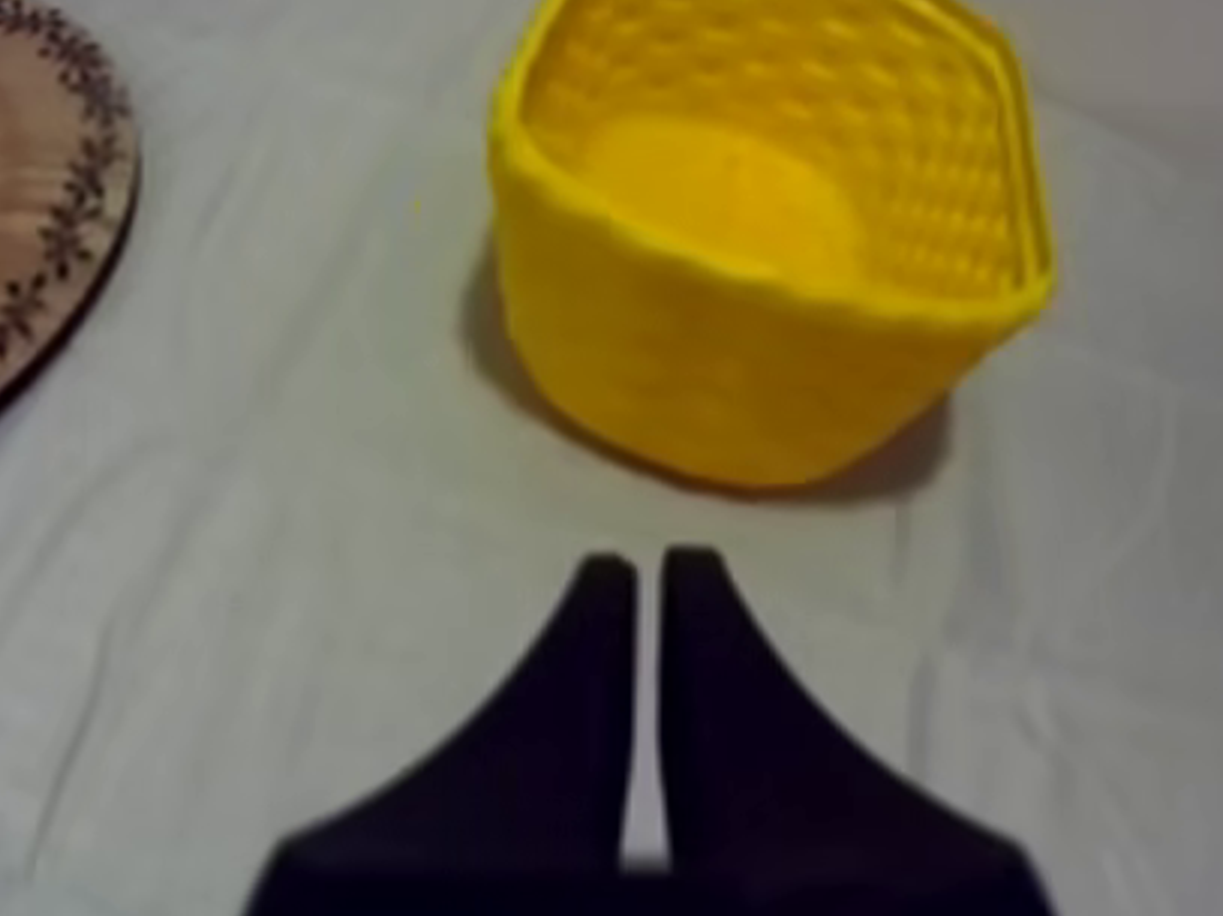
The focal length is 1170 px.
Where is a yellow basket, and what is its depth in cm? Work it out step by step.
Pixel: (740, 289)
Opposite edges: (501, 93), (1020, 323)
Apparent size = sqrt((1020 - 501)^2 + (323 - 93)^2) = 568 px
Physical size ≈ 16.3 cm
Depth = focal length * physical size / apparent size = 1170 * 16.3 / 568 = 33.6 cm
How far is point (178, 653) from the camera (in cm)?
30.3
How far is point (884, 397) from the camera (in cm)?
35.2
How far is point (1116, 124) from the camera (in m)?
0.64
